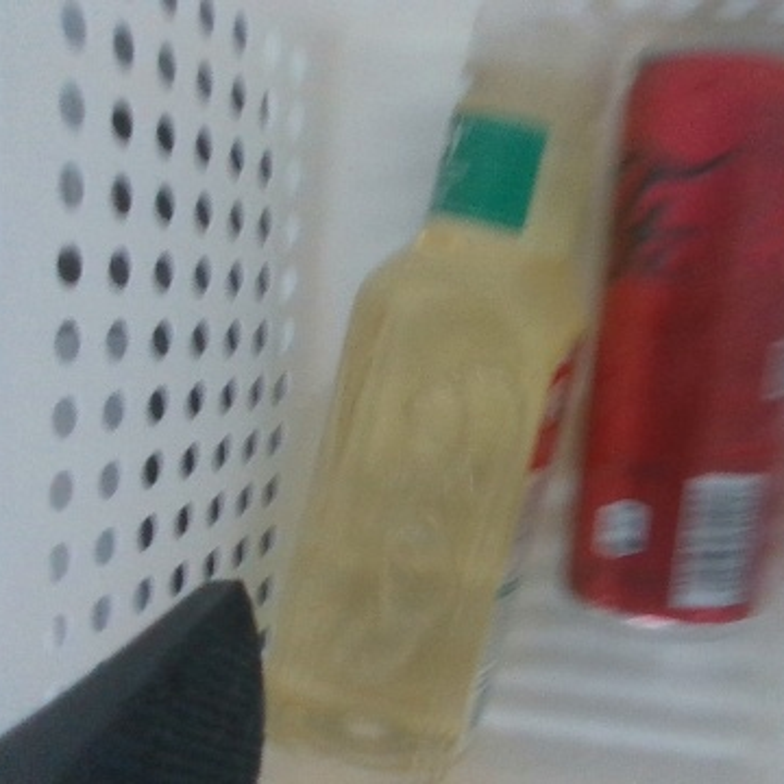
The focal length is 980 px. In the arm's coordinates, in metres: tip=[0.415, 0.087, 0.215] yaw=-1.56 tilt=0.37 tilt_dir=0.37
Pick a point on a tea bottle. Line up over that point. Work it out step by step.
Tea bottle: at (419, 501)
Going straight down, the gripper lands at: (630, 502)
Error right in the picture ~ -0.048 m
Error up in the picture ~ 0.005 m
Picture right, in the arm's axes = (cos(yaw), sin(yaw)) = (cos(-1.56), sin(-1.56)) = (0.011, -1.000)
Picture up, in the arm's axes = (-sin(yaw), cos(yaw)) = (1.000, 0.011)
Move = error right * picture right + error up * picture up = -0.048 * (0.011, -1.000) + 0.005 * (1.000, 0.011) = (0.004, 0.048) m
Target = tip + move = (0.415, 0.087) + (0.004, 0.048) = (0.419, 0.135) m
Length of the move = sqrt(0.004**2 + 0.048**2) = 0.048 m
Lined up before moving (within 0.02 m)? 0.048 >= 0.02, so no
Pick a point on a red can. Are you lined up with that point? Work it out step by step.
Red can: at (702, 351)
Going straight down, the gripper lands at: (630, 502)
Error right in the picture ~ 0.019 m
Error up in the picture ~ 0.038 m
Picture right, in the arm's axes = (cos(yaw), sin(yaw)) = (cos(-1.56), sin(-1.56)) = (0.011, -1.000)
Picture up, in the arm's axes = (-sin(yaw), cos(yaw)) = (1.000, 0.011)
Move = error right * picture right + error up * picture up = 0.019 * (0.011, -1.000) + 0.038 * (1.000, 0.011) = (0.038, -0.019) m
Target = tip + move = (0.415, 0.087) + (0.038, -0.019) = (0.453, 0.068) m
Length of the move = sqrt(0.038**2 + (-0.019)**2) = 0.042 m
Lined up (within 0.02 m)? 0.042 >= 0.02, so no
